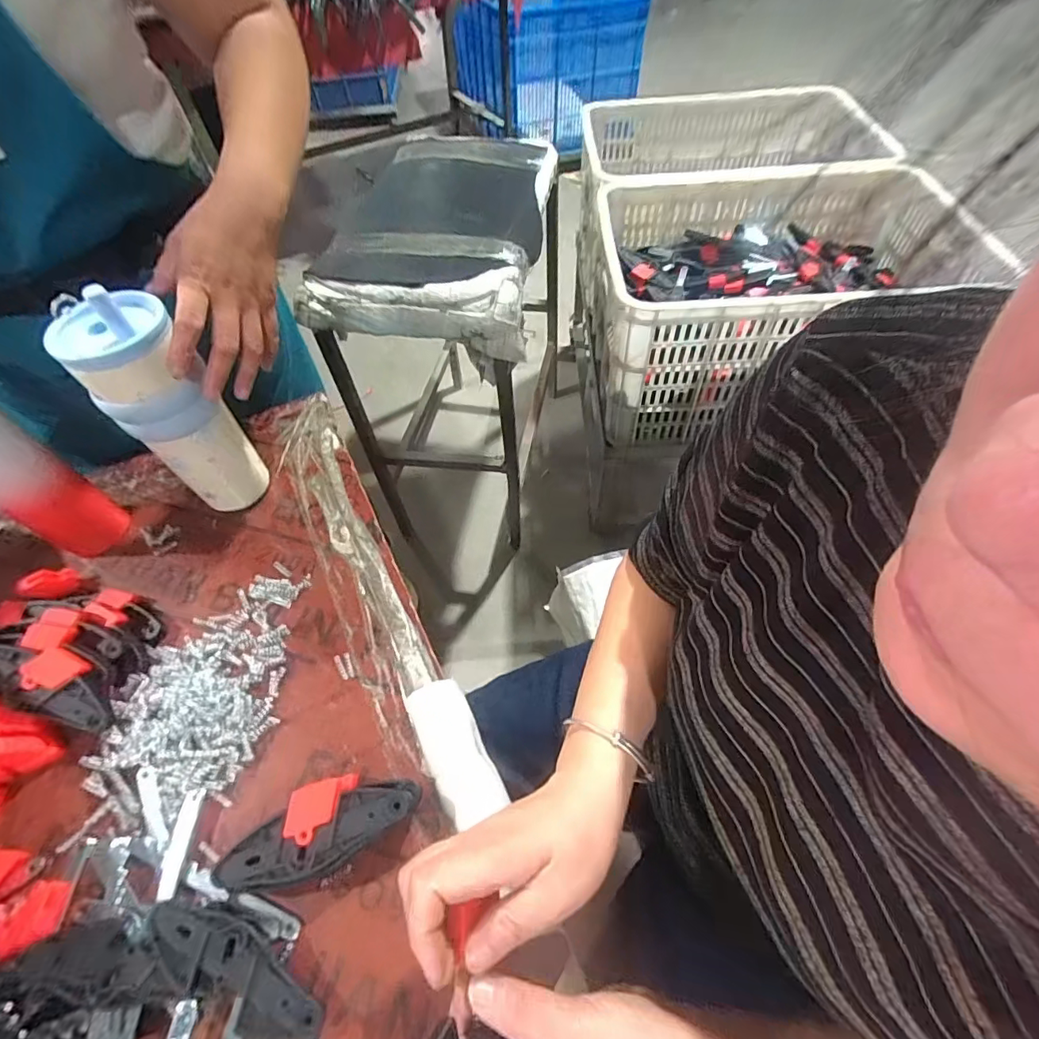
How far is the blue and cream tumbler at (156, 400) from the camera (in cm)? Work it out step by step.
Edge pixels: (64, 296), (253, 506)
Actual size ≈ 26.1 cm
Size in pixels = √((253 − 64)² + (506 − 296)²) = 283 px
Focal length ≈ 500 px
Distance = focal length × actual size / size in pixels = 500 × 26.1 / 283 = 46.1 cm
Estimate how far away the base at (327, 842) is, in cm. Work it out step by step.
Edge pixels: (233, 892), (387, 780)
Actual size ≈ 13.4 cm
Size in pixels = √((387 − 233)² + (892 − 780)²) = 190 px
Distance = focal length × actual size / size in pixels = 500 × 13.4 / 190 = 35.3 cm
